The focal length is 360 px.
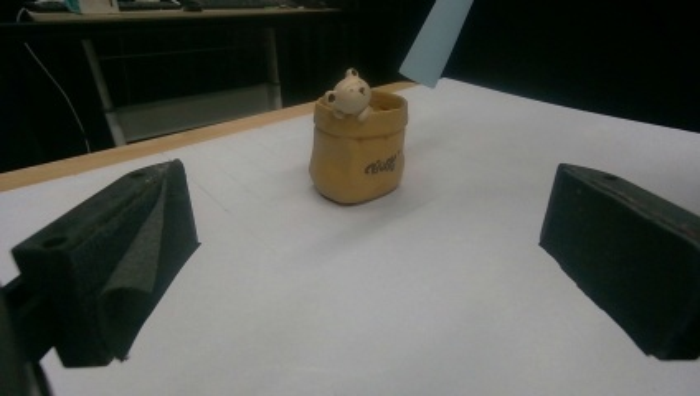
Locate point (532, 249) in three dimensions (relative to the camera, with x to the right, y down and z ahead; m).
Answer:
(0.170, 0.048, 0.333)

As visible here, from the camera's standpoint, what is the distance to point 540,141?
554mm

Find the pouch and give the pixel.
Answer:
[357,149]

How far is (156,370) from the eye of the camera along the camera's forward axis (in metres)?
0.212

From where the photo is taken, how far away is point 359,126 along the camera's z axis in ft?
1.172

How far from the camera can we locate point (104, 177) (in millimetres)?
419

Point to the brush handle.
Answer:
(435, 42)

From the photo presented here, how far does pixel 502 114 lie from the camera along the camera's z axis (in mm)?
654

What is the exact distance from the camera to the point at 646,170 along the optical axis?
0.472 meters

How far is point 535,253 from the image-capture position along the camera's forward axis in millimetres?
328

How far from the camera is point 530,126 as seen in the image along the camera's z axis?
0.608m
